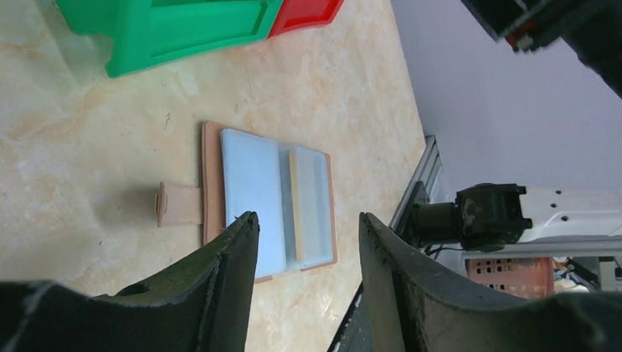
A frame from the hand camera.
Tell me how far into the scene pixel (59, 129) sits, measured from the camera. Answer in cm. 15.4cm
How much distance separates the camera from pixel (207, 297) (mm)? 74mm
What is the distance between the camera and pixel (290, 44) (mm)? 332mm
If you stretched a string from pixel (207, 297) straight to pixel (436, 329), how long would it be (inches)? 1.8in
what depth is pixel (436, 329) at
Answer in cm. 6.1cm
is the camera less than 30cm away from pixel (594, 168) no
